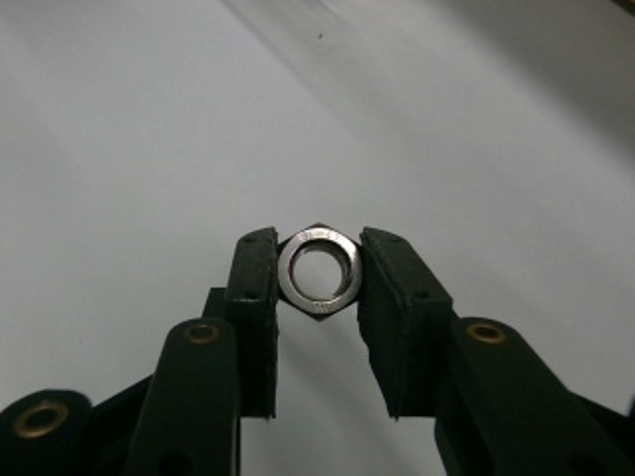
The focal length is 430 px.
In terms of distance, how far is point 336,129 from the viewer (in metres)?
0.165

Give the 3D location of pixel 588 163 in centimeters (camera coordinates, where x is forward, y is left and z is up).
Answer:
(16.4, -9.8, 2.7)

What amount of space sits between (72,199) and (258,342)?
0.117 metres

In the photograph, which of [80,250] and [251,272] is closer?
[251,272]

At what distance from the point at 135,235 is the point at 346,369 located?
86 mm

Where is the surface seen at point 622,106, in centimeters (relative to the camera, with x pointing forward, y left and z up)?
(17.2, -11.5, 5.0)

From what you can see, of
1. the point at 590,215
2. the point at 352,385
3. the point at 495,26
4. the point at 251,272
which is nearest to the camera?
the point at 251,272

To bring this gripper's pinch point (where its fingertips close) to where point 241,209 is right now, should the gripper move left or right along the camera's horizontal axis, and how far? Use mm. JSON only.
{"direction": "left", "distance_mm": 27}

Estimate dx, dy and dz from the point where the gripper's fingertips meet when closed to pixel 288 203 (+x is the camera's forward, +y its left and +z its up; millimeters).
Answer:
(42, 10, 19)

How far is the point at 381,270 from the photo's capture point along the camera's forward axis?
86 millimetres

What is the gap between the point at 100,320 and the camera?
0.139m

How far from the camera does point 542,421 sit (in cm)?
5.3

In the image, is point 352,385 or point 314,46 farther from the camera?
point 314,46

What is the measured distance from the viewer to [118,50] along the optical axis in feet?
0.571

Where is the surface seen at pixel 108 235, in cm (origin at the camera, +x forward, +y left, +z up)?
(14.9, 7.5, 0.1)

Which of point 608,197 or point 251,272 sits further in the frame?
point 608,197

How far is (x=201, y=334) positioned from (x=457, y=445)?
43 mm

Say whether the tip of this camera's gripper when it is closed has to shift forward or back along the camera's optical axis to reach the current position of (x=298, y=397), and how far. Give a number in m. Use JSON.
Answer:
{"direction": "forward", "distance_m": 0.022}

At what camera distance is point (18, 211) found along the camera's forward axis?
0.491 ft

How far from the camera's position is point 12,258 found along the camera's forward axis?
144 mm

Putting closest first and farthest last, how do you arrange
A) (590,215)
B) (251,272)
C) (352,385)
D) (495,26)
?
(251,272)
(352,385)
(590,215)
(495,26)

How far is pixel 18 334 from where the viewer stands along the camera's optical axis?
13.6cm

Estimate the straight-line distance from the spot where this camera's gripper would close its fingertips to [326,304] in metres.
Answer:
0.022

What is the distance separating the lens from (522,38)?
181 mm

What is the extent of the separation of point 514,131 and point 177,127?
5.04 inches

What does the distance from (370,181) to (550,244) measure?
65mm
